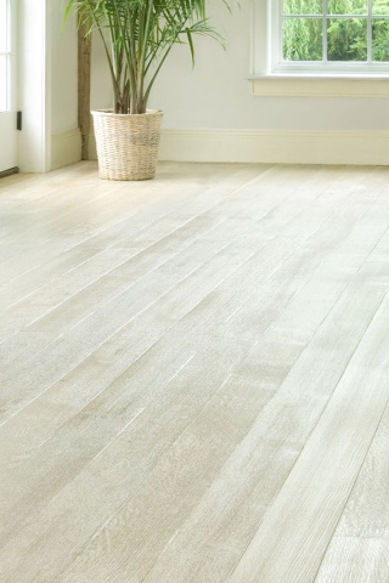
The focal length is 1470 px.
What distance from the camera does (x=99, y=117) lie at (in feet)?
25.7

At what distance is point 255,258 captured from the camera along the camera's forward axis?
556 cm

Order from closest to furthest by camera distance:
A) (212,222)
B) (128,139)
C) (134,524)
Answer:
(134,524) < (212,222) < (128,139)

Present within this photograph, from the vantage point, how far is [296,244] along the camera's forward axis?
5875mm

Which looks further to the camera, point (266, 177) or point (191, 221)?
point (266, 177)

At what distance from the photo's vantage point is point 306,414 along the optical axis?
11.6 feet

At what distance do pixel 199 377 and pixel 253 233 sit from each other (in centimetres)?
233

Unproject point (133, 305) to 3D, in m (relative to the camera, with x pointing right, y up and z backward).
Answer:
(-0.20, -0.04, -4.70)

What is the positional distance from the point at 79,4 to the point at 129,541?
5.81 metres

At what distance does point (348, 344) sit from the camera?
167 inches

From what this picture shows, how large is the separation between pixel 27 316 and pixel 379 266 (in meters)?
1.50

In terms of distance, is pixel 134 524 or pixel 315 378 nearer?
pixel 134 524

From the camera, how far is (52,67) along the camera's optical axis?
8.01 m

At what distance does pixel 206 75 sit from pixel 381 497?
5948mm

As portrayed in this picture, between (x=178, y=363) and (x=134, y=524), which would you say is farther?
(x=178, y=363)

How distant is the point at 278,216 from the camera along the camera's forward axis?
6.61 metres

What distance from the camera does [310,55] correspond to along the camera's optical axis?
28.5 ft

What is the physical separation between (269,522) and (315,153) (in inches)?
235

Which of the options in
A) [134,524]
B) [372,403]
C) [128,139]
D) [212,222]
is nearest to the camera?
[134,524]

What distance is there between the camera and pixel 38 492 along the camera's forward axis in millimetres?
2963

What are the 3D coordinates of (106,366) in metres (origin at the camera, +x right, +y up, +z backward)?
(-0.23, -0.20, -3.95)

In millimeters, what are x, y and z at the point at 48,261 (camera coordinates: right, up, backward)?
(-540, 109, -5426)

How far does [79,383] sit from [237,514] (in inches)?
39.2
